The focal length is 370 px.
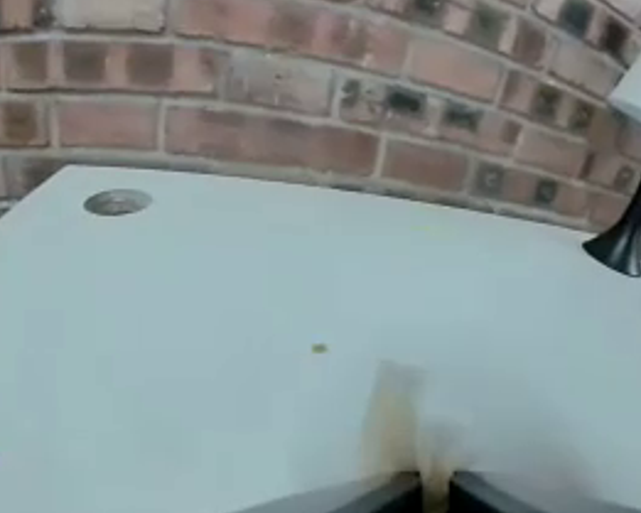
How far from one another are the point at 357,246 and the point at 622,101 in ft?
1.185

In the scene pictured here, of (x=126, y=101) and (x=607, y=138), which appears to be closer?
(x=126, y=101)

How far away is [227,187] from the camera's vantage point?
389 mm

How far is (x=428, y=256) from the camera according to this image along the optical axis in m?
0.323

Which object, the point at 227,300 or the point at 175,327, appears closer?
the point at 175,327

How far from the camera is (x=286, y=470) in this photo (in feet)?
0.456

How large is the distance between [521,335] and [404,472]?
18.2 centimetres

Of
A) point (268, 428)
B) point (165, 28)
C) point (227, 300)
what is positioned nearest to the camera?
point (268, 428)

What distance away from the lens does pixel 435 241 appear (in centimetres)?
35.5

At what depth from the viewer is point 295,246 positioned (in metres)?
0.302

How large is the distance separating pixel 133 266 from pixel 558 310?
0.331m

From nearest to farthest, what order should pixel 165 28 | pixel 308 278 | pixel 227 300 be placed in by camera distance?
1. pixel 227 300
2. pixel 308 278
3. pixel 165 28

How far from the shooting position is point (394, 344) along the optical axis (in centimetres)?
21.4

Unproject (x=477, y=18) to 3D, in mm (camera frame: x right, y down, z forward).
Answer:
(160, -271, 353)

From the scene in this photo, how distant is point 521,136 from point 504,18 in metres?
0.150

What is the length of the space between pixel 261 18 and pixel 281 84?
0.068 m

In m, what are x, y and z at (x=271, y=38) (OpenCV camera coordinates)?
(-0.056, -0.217, 0.356)

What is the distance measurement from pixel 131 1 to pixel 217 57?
0.102 metres

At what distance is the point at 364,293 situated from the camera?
259 mm

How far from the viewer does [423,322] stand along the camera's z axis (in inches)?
9.32

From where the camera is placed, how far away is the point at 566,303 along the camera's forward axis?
0.940 ft

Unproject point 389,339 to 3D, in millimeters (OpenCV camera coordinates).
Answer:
(40, 51, 218)

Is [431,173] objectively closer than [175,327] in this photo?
No
